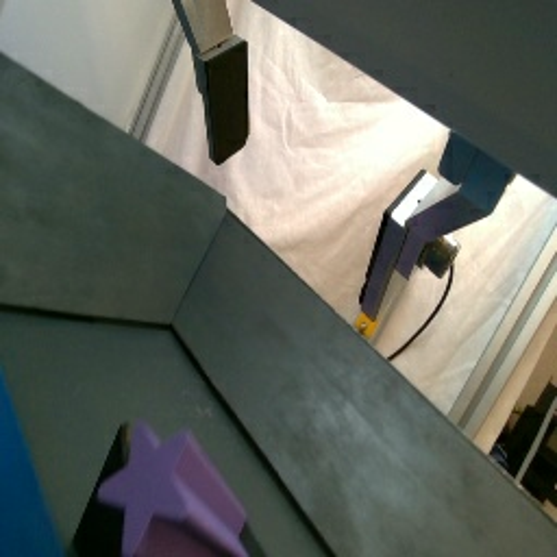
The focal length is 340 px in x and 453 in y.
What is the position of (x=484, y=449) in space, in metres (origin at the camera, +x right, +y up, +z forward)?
(0.306, -0.183, 0.487)

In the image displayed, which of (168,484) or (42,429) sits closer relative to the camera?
(168,484)

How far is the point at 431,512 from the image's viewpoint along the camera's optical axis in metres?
0.379

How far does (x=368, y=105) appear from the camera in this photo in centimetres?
66.0

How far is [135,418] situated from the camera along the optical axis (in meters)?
0.345

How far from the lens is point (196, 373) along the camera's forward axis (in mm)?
481

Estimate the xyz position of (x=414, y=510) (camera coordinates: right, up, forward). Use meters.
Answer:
(0.161, -0.194, 0.380)

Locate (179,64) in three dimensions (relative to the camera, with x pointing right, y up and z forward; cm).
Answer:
(-26.6, 46.8, 97.5)

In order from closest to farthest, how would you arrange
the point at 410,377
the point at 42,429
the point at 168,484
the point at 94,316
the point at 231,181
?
1. the point at 168,484
2. the point at 42,429
3. the point at 94,316
4. the point at 410,377
5. the point at 231,181

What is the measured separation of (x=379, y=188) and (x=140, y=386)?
45.0 centimetres

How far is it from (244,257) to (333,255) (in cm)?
16.3

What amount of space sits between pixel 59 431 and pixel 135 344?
0.531ft

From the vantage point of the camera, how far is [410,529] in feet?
1.212

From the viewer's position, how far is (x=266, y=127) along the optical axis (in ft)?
2.454

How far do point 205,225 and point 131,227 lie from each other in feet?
0.503

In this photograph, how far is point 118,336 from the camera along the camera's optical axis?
432 millimetres

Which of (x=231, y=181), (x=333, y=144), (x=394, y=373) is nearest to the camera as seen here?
(x=394, y=373)

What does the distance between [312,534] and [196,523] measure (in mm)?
264

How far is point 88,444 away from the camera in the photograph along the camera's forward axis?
0.288 m

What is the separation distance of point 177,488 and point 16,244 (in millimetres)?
320

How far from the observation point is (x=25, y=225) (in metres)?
0.362

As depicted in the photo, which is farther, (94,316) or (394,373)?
(394,373)

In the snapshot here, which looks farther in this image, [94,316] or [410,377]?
[410,377]
